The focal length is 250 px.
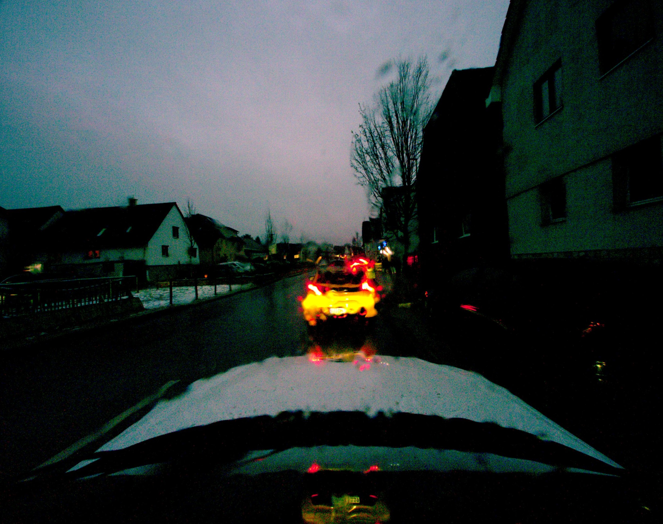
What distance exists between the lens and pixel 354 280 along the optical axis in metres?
5.88

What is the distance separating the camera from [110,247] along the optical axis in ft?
88.8

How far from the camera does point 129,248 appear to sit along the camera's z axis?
26.8 meters

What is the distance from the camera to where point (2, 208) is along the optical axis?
53.3ft

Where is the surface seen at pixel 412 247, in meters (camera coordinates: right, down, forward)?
(7.20, -1.20, 23.21)

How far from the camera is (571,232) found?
6138 mm

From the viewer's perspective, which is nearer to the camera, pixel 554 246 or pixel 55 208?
pixel 554 246

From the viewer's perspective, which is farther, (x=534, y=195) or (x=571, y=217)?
(x=534, y=195)

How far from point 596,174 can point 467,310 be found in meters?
4.96

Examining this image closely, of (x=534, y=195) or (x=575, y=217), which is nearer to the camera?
(x=575, y=217)

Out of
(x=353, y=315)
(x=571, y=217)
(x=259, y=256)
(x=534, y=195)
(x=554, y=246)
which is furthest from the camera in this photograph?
(x=259, y=256)

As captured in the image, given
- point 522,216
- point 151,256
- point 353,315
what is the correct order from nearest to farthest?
point 353,315, point 522,216, point 151,256

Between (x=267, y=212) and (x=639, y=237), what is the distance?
23488mm

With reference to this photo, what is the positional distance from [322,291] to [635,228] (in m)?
6.28

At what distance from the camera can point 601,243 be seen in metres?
5.42

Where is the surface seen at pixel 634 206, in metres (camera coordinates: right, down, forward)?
(5.72, -1.03, 4.76)

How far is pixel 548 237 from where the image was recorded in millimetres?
6886

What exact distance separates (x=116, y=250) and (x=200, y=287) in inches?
728

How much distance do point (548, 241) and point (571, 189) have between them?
1.45 m

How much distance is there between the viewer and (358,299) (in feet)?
19.1

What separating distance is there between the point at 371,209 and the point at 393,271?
1402 cm

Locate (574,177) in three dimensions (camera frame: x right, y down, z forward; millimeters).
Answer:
(5749, -1966, 5992)

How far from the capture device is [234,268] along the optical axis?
63.6 feet
